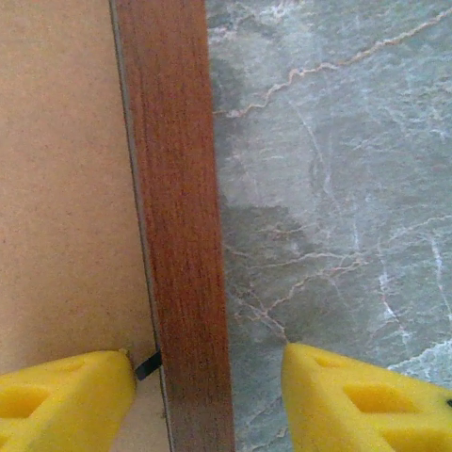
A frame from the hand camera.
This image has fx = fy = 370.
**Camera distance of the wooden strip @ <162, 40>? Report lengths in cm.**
6.3

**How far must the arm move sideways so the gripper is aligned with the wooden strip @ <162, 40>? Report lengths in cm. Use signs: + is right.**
-0.6

